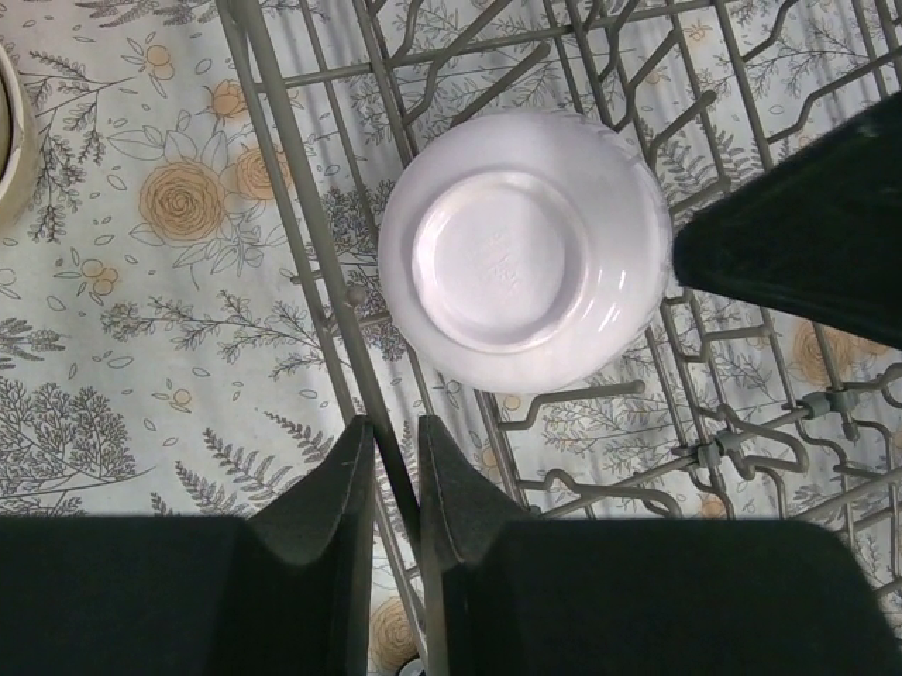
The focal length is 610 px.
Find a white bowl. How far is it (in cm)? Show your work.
Location: (524, 238)
Endpoints: (514, 392), (534, 111)
Size in the image = sqrt((534 - 514)**2 + (392 - 111)**2) = 282 px
True size ~ 9.4 cm
Depth = focal length * true size / size in the image = 610 * 9.4 / 282 = 20.3 cm
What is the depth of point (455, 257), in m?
0.199
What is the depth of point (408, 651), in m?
0.298
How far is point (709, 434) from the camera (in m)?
0.338
